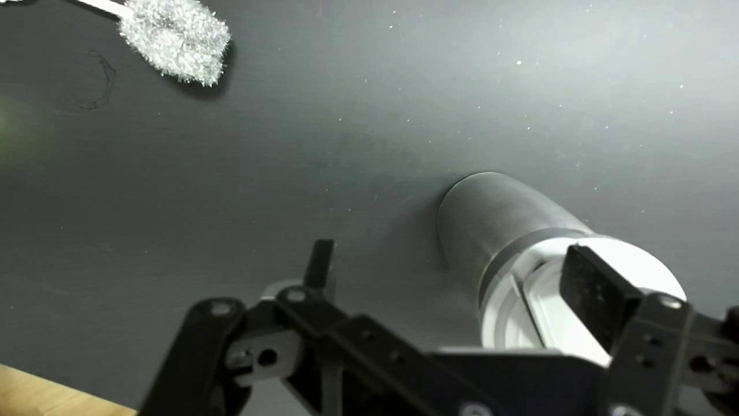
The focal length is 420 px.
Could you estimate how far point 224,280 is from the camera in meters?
0.455

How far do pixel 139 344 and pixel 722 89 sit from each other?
0.637 meters

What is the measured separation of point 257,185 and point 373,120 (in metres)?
0.135

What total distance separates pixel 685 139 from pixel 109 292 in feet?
1.974

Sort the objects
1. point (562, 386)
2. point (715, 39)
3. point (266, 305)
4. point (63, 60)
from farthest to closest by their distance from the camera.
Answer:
1. point (63, 60)
2. point (715, 39)
3. point (266, 305)
4. point (562, 386)

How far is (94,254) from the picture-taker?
0.461 metres

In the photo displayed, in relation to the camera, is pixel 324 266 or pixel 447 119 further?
pixel 447 119

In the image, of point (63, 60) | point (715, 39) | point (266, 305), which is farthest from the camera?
point (63, 60)

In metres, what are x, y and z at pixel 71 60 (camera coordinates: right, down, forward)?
(-0.298, -0.149, 0.420)

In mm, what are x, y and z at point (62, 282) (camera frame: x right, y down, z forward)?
(-344, 80, 471)

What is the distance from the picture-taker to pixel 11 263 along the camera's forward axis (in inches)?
18.56

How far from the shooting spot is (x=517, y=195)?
0.289m

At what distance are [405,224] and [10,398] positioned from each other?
182.6 centimetres

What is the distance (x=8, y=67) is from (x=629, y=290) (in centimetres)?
56.0

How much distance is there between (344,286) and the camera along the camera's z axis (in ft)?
1.460

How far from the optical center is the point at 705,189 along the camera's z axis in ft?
1.293

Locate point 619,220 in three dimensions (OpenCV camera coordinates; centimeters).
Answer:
(23.7, 1.0, 40.7)

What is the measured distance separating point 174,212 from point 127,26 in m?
0.178

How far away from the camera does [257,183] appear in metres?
0.430

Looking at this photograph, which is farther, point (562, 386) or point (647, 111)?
point (647, 111)

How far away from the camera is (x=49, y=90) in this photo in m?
0.428

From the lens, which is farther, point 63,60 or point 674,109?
point 63,60

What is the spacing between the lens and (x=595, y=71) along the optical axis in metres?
0.382
